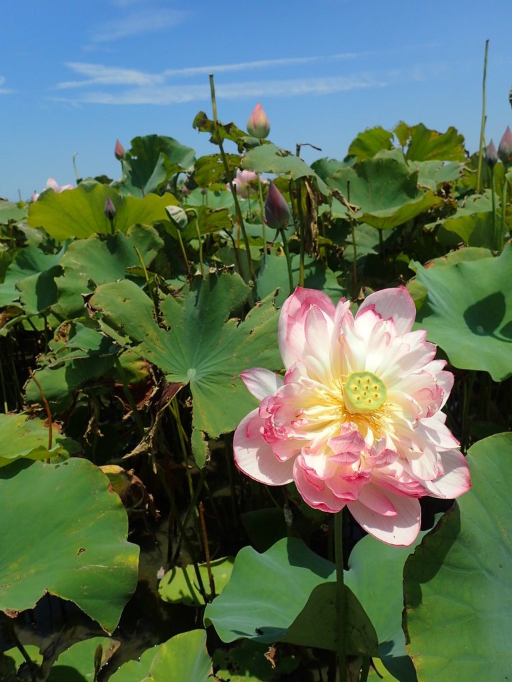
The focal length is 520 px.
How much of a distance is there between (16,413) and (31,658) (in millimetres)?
589

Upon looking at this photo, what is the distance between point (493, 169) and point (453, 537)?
134 cm

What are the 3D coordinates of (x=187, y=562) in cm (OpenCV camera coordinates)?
(-20, 64, 150)

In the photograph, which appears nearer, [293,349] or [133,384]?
[293,349]

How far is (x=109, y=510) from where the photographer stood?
914mm

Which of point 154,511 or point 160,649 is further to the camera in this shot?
point 154,511

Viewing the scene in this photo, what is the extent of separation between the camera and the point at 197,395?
41.4 inches

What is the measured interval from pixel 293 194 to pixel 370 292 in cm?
34

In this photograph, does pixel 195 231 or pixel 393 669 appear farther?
pixel 195 231

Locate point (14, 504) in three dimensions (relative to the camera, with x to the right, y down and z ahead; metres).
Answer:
(-0.44, 0.30, 0.94)

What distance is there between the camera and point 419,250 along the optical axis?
2.12m

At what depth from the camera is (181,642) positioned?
84 centimetres

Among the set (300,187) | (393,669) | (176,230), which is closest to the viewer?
(393,669)

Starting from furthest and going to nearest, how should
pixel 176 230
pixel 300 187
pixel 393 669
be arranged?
pixel 176 230 → pixel 300 187 → pixel 393 669

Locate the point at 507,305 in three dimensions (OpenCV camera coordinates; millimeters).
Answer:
(646, -91, 1327)

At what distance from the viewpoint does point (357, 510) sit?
1.84 feet

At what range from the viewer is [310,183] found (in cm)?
120

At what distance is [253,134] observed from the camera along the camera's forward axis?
1753mm

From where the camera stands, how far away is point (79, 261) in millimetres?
1645

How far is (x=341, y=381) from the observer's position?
1.96 feet

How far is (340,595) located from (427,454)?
27 centimetres

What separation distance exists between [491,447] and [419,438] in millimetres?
251

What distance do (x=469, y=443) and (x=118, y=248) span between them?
127 centimetres
